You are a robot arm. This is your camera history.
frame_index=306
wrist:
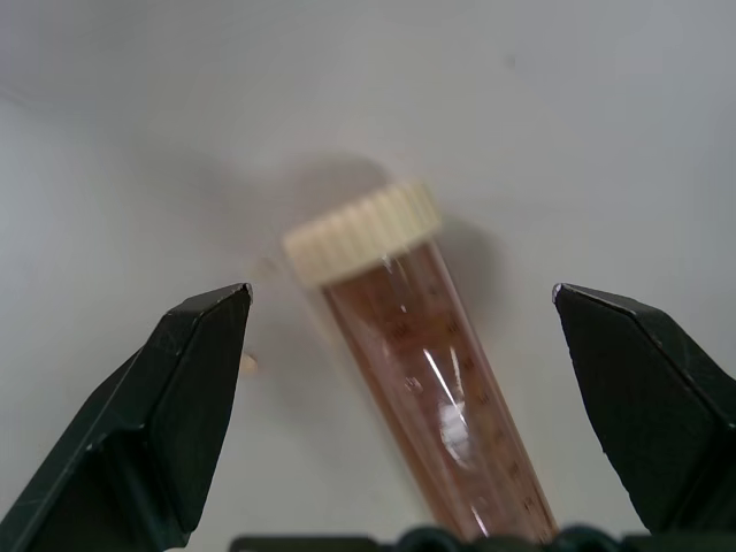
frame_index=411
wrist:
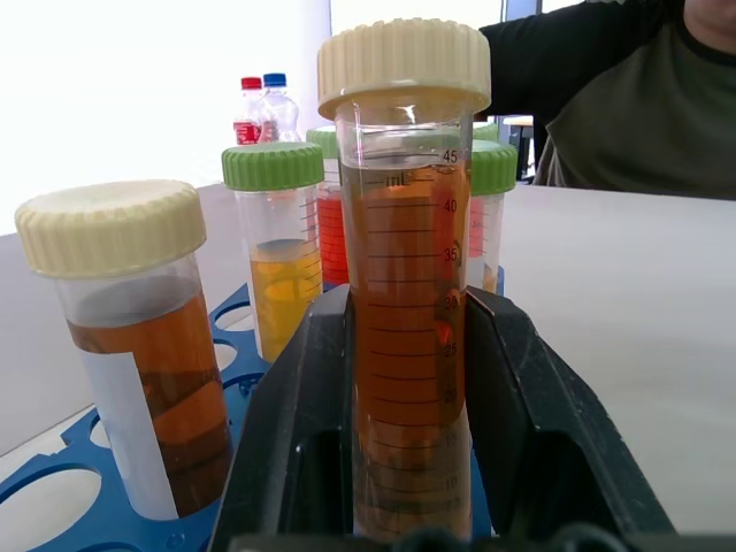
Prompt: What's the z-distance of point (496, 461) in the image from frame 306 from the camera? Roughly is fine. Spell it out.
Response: one hundred sixteen millimetres

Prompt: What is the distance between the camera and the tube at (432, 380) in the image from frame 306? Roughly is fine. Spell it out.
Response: one hundred fifteen millimetres

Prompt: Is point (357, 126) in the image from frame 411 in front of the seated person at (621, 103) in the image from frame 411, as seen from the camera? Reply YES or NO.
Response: YES

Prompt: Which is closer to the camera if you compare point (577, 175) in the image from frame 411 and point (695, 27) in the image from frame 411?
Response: point (695, 27) in the image from frame 411

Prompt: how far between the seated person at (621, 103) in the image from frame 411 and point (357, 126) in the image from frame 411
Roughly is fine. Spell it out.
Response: seven hundred forty-seven millimetres

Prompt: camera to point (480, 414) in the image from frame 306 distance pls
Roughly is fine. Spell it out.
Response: one hundred sixteen millimetres

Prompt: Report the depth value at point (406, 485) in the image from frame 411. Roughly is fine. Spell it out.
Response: ninety-three millimetres

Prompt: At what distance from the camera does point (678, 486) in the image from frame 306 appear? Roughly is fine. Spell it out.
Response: sixty-six millimetres

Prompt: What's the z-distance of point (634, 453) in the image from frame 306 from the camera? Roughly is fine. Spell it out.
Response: seventy-five millimetres

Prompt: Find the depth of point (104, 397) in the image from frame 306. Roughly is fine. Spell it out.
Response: sixty-four millimetres

